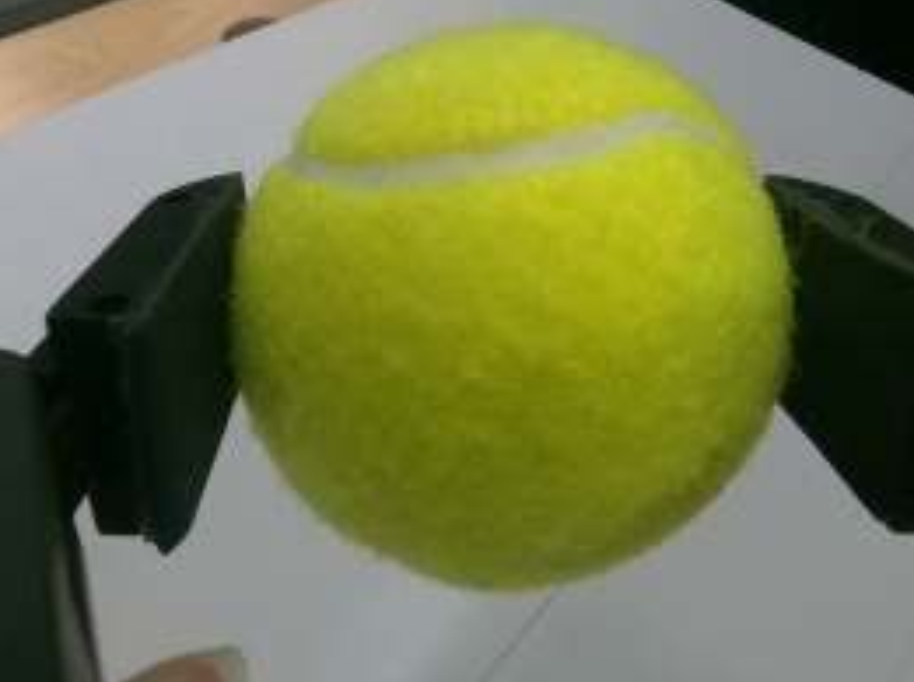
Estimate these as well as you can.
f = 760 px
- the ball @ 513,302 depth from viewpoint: 3 in.
